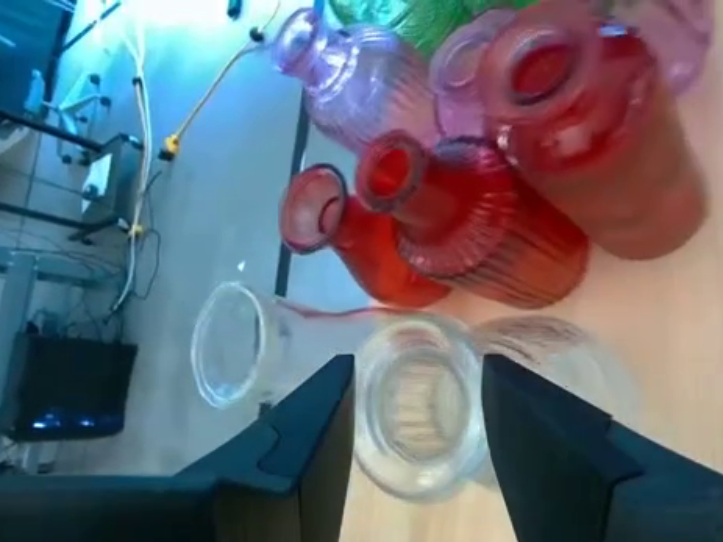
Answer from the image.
If the red vase located at column 487, row 241 were shoved sideways into the pink vase located at column 359, row 69, which side of the red vase located at column 487, row 241 would take the hit, right or left, as the camera sees it?
[A] right [B] left
[B]
Would cropping away the right half of this picture keep the red vase located at column 487, row 241 in view?
[A] no [B] yes
[A]
